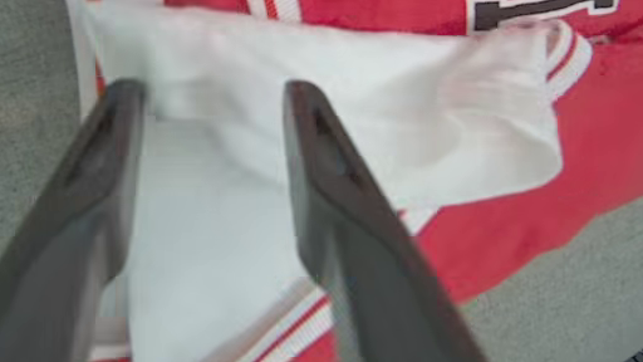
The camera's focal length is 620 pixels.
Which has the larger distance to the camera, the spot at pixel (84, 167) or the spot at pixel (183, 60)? spot at pixel (183, 60)
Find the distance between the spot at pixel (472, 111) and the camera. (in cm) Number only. 15.7
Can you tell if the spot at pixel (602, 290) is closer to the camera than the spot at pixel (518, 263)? No.
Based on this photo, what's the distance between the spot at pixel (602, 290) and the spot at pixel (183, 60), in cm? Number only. 21.3
